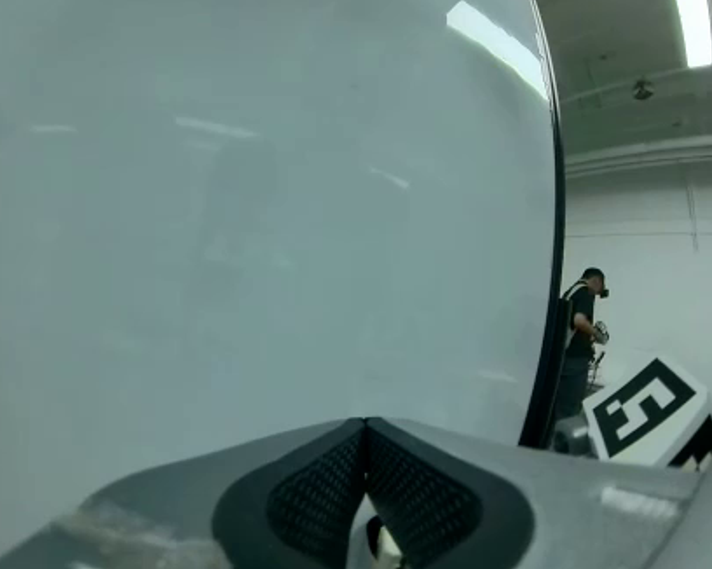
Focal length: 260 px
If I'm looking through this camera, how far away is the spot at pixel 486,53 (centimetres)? 18.3 centimetres from the camera.
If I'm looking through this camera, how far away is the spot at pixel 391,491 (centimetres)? 7.9 centimetres from the camera.
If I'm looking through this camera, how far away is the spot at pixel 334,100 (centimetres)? 13.0 centimetres from the camera.
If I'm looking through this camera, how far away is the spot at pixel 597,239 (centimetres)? 196.0 centimetres from the camera.
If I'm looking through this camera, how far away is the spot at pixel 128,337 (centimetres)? 9.6 centimetres from the camera.
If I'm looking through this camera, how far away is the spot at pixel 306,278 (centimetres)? 13.3 centimetres from the camera.
